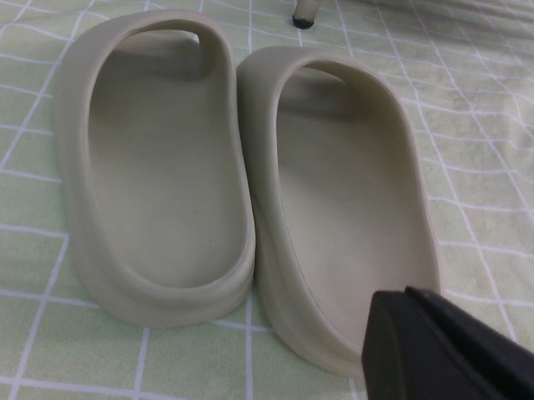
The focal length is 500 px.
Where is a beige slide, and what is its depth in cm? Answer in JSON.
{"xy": [144, 110], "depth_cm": 31.8}
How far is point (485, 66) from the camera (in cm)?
49.5
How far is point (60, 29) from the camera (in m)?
0.407
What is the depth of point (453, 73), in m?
0.472
